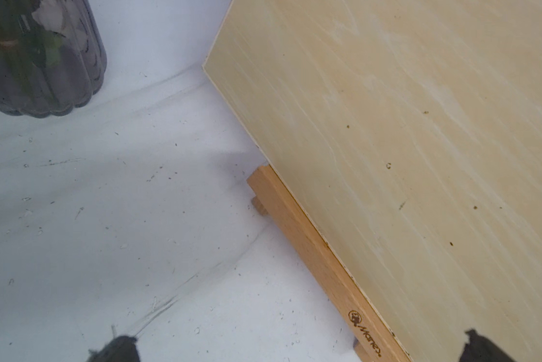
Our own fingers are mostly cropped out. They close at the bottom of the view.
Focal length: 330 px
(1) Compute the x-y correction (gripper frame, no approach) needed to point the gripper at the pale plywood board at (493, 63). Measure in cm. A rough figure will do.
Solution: right 10 centimetres, up 6 centimetres
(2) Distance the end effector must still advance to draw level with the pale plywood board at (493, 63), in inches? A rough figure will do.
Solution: 5 inches
